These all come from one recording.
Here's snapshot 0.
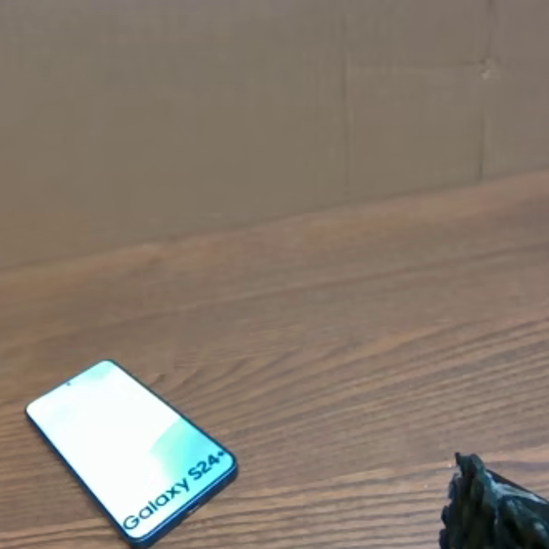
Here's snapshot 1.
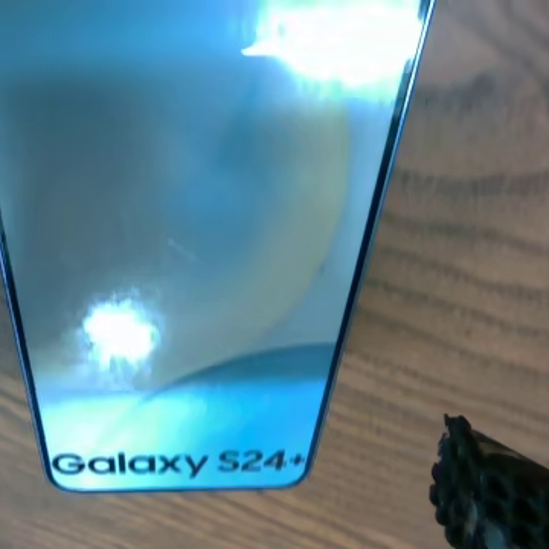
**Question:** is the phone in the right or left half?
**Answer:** left

